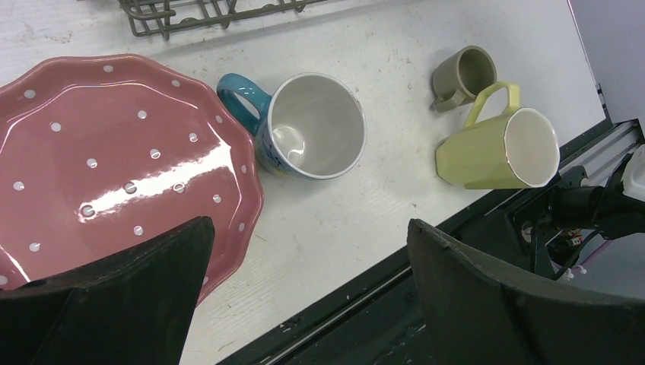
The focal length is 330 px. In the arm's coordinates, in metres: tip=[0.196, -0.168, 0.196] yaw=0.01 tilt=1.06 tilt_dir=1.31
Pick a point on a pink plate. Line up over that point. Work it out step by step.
Pink plate: pixel (126, 146)
Where the gripper would land: (251, 223)
Gap right in the image ≈ -0.091 m
Gap up in the image ≈ 0.057 m
Image right, in the arm's axes = (cos(yaw), sin(yaw)) = (cos(0.01), sin(0.01)) = (1.000, 0.010)
Image up, in the arm's axes = (-sin(yaw), cos(yaw)) = (-0.010, 1.000)
Move = gap right · image right + gap up · image up = -0.091 · (1.000, 0.010) + 0.057 · (-0.010, 1.000) = (-0.092, 0.056) m
Target = tip + move = (0.196, -0.168) + (-0.092, 0.056) = (0.104, -0.112) m
Length of the move = √((-0.092)² + 0.056²) = 0.108 m
Lined up before moving (within 0.02 m)? 0.108 ≥ 0.02, so no
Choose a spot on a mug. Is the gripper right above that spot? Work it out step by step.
Mug: pixel (500, 155)
Where the gripper would land: (251, 223)
Gap right in the image ≈ 0.236 m
Gap up in the image ≈ 0.069 m
Image right, in the arm's axes = (cos(yaw), sin(yaw)) = (cos(0.01), sin(0.01)) = (1.000, 0.010)
Image up, in the arm's axes = (-sin(yaw), cos(yaw)) = (-0.010, 1.000)
Move = gap right · image right + gap up · image up = 0.236 · (1.000, 0.010) + 0.069 · (-0.010, 1.000) = (0.235, 0.071) m
Target = tip + move = (0.196, -0.168) + (0.235, 0.071) = (0.431, -0.097) m
Length of the move = √(0.235² + 0.071²) = 0.245 m
Lined up (within 0.02 m)? 0.245 ≥ 0.02, so no
